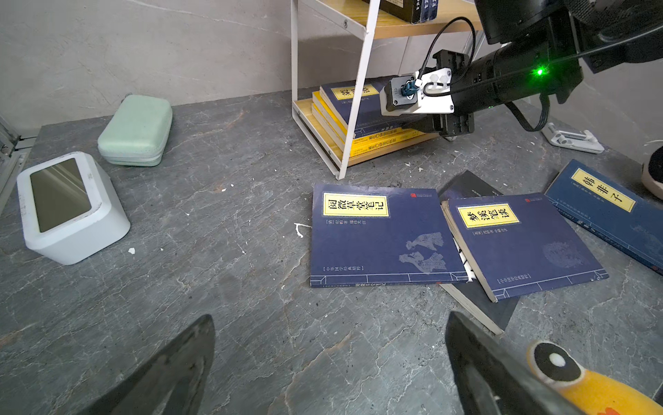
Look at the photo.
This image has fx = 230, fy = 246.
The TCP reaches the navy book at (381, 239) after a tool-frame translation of 2.8 inches right, 3.9 inches down and 7.6 inches forward.
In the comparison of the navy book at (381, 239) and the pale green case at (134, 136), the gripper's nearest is the navy book.
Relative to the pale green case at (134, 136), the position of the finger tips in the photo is lower.
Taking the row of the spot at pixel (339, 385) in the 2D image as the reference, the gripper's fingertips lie above it.
